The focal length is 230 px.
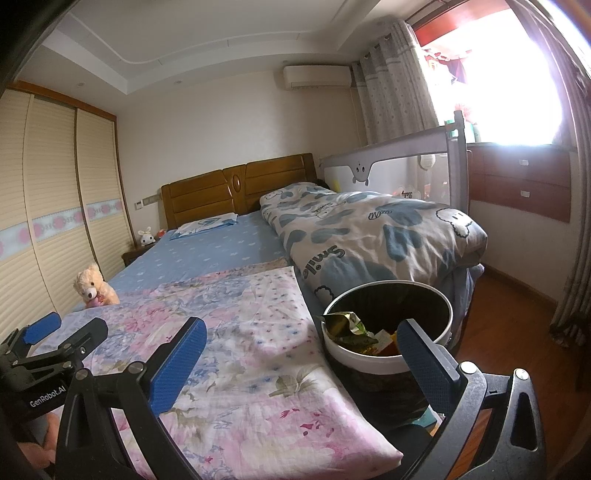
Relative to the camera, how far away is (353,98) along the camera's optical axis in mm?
2324

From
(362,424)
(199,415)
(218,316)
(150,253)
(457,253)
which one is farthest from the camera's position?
(150,253)

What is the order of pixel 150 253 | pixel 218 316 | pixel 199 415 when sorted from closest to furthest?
1. pixel 199 415
2. pixel 218 316
3. pixel 150 253

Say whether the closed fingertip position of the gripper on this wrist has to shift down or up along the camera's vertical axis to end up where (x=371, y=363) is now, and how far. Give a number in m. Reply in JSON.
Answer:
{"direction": "down", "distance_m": 0.093}

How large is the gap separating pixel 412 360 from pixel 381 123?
2583mm

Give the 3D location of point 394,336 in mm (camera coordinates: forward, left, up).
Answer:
(331, -152, -134)

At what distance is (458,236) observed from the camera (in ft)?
1.732

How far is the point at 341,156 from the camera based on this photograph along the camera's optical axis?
1771mm

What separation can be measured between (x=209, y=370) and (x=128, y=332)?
28.5 cm

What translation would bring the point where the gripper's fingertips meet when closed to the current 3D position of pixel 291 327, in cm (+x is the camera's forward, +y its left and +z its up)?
(22.5, 1.6, -8.2)

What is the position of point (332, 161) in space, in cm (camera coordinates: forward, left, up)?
(201.4, -30.6, 86.5)

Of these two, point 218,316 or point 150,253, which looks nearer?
point 218,316

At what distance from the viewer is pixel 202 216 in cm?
234.4

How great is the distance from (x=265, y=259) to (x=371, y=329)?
640 mm

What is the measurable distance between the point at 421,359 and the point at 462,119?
36.60 inches

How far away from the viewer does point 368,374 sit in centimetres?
24.3

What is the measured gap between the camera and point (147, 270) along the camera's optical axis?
3.685ft

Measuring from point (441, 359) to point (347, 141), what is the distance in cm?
283.3

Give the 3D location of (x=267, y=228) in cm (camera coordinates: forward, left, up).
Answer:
(157.4, 22.9, 17.9)

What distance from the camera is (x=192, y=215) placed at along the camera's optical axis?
91.32 inches

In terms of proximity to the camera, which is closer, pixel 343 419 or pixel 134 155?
pixel 343 419

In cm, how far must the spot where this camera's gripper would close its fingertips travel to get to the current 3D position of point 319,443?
14.4

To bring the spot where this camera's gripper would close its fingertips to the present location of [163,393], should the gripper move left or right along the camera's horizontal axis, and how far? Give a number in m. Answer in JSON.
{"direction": "left", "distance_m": 0.054}

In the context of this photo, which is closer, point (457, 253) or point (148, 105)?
point (457, 253)

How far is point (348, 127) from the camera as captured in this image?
2436mm

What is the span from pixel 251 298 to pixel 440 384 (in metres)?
0.442

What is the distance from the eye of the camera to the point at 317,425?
178 millimetres
